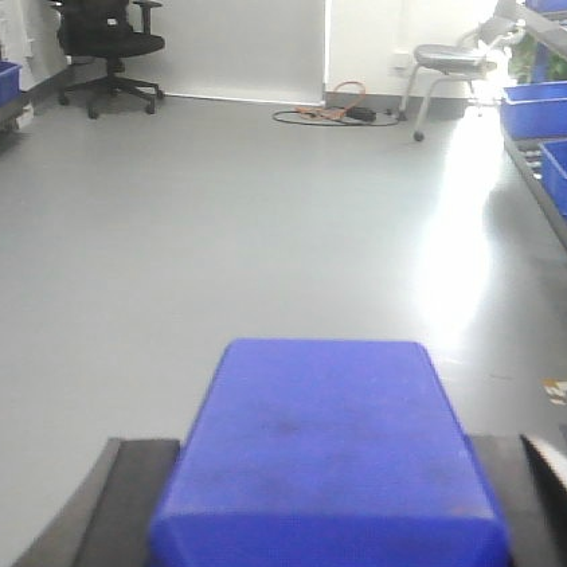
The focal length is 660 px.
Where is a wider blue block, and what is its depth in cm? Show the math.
Pixel: (327, 513)
Edges: (164, 492), (491, 492)
Size in pixels = 491 - 164 = 327 px
Actual size ≈ 4.0 cm
Distance from the camera = focal length · actual size / size in pixels = 660 · 4.0 / 327 = 8.1 cm
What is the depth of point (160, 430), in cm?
159.5
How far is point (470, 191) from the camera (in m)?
2.976
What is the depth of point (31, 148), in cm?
327.1
